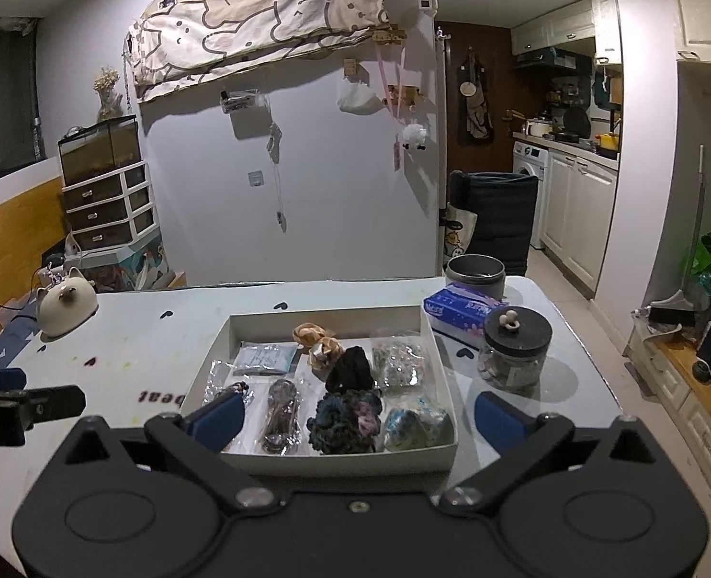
> Which is more close to camera, point (x=326, y=154) or the shallow white box seen at (x=336, y=460)?
the shallow white box seen at (x=336, y=460)
> how far between point (x=241, y=137) and the shallow white box seen at (x=336, y=460)
119.9 centimeters
> Along the viewing direction, how far away is the white table seen at (x=130, y=352)?
57.4 centimeters
> How much distance separates the camera from point (x=360, y=158)?
121.0 centimeters
> how about point (x=131, y=120), is it farther than 270 centimeters from the camera
nope
> How far is point (x=425, y=193) from where the picture was taken?
126.2 centimeters
> What depth does the camera see point (x=627, y=117) at?
124.6 centimeters
